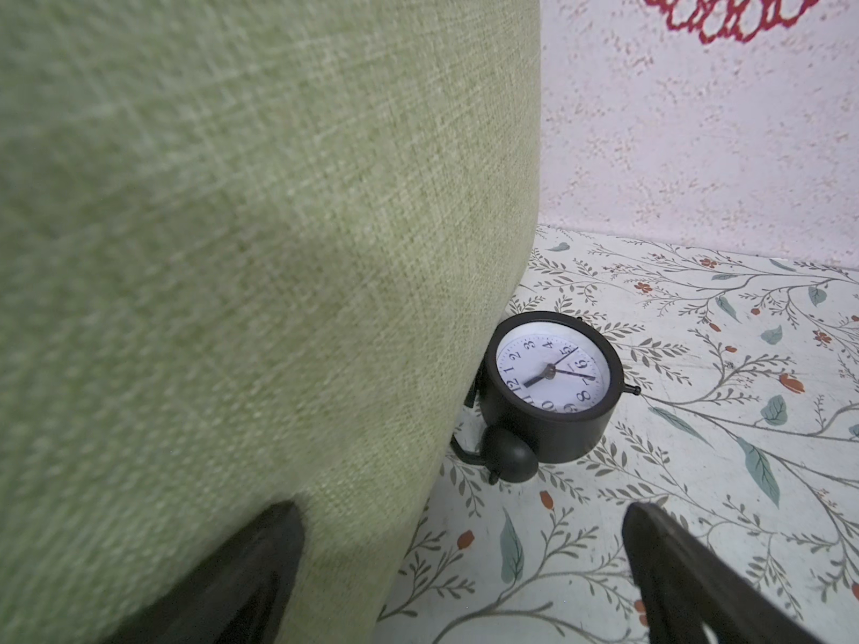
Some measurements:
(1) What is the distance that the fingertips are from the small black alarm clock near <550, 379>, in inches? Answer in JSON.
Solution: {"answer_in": 5.5}
